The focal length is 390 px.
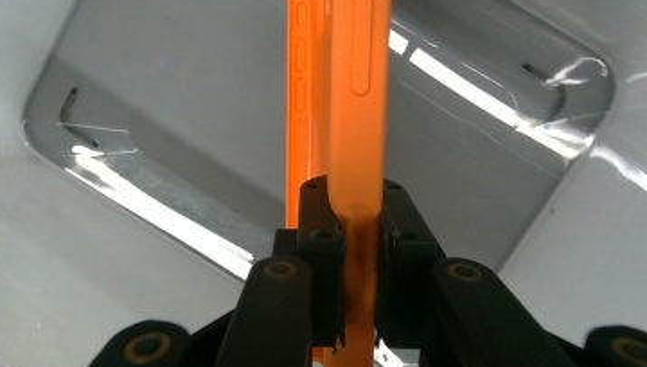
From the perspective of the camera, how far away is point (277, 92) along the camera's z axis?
0.170 m

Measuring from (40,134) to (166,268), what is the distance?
0.284ft

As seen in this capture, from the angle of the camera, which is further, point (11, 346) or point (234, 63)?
point (11, 346)

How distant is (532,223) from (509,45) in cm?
7.6

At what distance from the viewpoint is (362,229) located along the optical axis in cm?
7.9

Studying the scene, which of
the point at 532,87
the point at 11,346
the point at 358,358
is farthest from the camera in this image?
the point at 11,346

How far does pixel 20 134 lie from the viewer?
0.179 m

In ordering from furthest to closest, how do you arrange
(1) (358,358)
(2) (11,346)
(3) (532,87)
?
1. (2) (11,346)
2. (3) (532,87)
3. (1) (358,358)

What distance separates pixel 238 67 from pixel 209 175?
0.162ft

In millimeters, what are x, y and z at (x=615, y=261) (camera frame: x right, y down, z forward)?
(125, 33, 171)

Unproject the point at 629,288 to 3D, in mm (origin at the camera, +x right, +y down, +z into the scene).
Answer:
(132, 45, 172)

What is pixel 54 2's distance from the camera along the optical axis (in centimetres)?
17.1

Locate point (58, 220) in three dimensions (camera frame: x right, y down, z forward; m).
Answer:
(-0.127, 0.018, 0.182)

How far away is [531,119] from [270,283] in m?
0.146

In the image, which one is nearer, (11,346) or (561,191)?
(561,191)

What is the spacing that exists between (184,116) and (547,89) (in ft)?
0.511

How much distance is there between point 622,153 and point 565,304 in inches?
2.71

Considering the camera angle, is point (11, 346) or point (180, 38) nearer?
point (180, 38)

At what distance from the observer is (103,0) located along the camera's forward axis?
16.9cm

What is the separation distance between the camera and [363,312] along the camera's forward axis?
0.263 ft

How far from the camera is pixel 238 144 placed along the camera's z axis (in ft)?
0.566

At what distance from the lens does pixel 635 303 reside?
17.3cm

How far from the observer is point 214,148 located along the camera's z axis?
173mm
